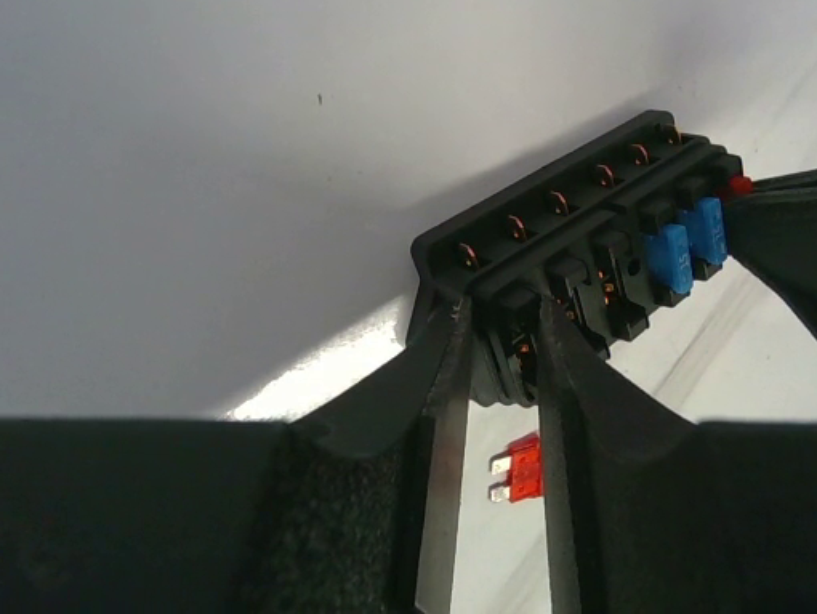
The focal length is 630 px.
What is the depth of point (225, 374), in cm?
13.7
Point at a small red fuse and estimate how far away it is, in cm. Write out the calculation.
Position in the image: (523, 460)
Endpoints: (515, 441), (515, 500)
Size in the image = 500 − 441 = 59 px
Physical size ≈ 1.9 cm
Depth = focal length × physical size ÷ size in the image = 630 × 1.9 ÷ 59 = 20.3 cm
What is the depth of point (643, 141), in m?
0.187
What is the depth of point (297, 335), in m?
0.145
